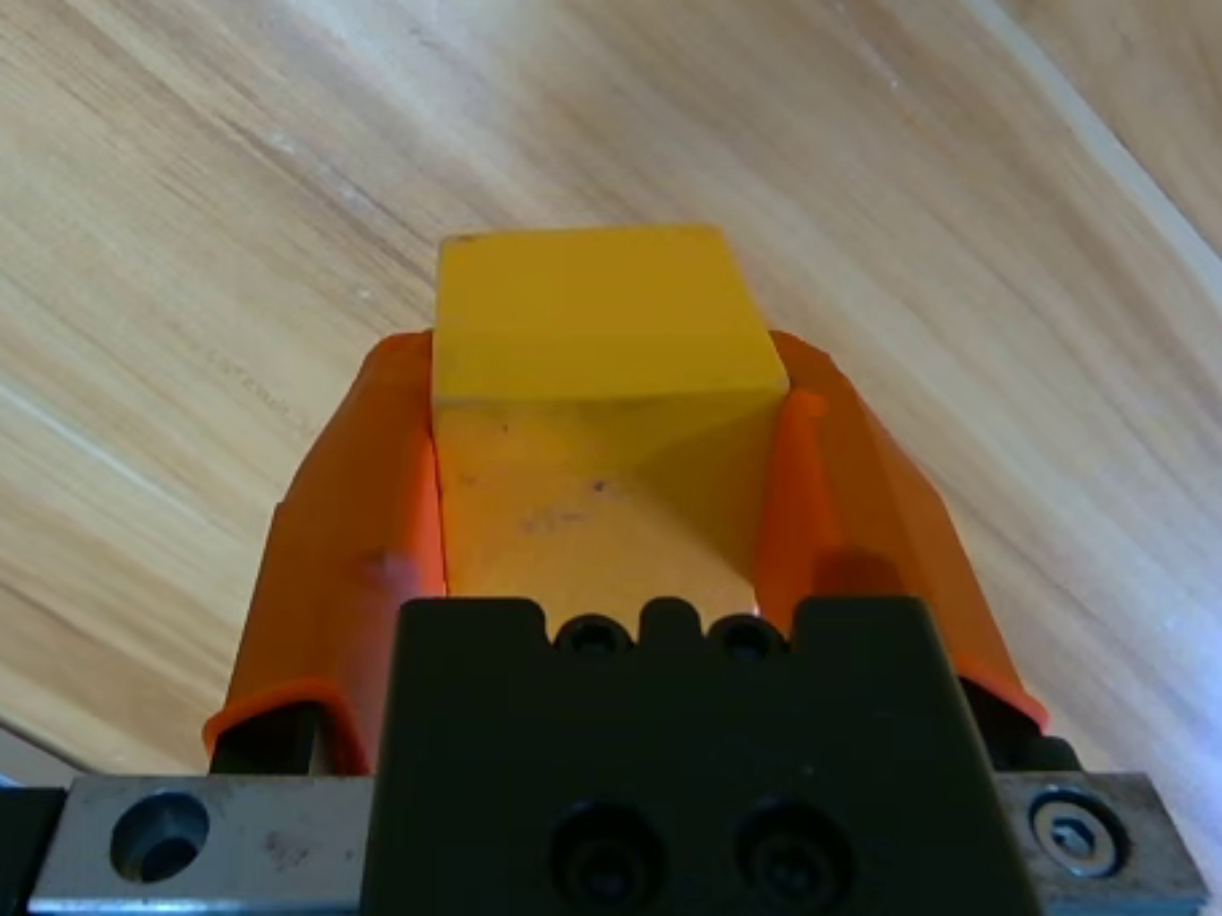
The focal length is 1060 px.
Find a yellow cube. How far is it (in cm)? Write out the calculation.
Pixel: (608, 374)
Opposite edges: (433, 429), (772, 429)
Span in pixels = 772 - 433 = 339 px
Physical span ≈ 4.1 cm
Depth = focal length * physical span / span in pixels = 1060 * 4.1 / 339 = 12.8 cm
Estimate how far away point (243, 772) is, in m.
0.085
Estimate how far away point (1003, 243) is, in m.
0.224
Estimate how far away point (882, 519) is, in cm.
10.5
